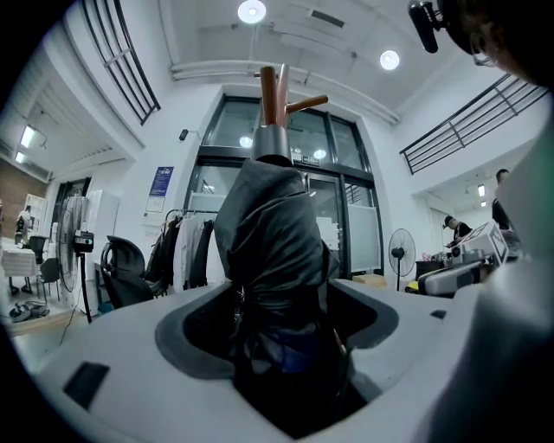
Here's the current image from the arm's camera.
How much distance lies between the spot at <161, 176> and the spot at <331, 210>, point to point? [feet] 8.4
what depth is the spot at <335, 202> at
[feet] 6.9
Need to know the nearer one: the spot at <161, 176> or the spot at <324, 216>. spot at <161, 176>
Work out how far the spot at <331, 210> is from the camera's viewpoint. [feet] 6.8
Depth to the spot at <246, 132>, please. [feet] 7.2
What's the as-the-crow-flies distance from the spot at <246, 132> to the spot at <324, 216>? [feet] 6.9
